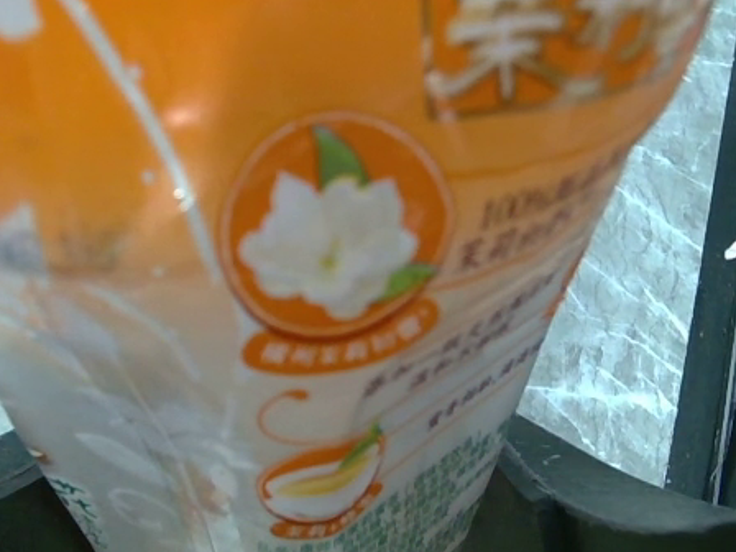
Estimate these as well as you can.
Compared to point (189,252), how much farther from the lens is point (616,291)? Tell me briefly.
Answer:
29.4 cm behind.
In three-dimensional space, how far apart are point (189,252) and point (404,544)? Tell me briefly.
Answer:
Roughly 5.3 cm in a straight line.
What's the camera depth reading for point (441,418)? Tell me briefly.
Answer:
Looks like 6.7 cm.
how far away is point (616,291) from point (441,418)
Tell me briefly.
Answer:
Straight line: 30.0 cm.
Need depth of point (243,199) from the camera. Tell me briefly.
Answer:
Estimated at 4.6 cm.
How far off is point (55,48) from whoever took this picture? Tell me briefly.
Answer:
Roughly 4.1 cm from the viewpoint.
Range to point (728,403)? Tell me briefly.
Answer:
About 32.6 cm.
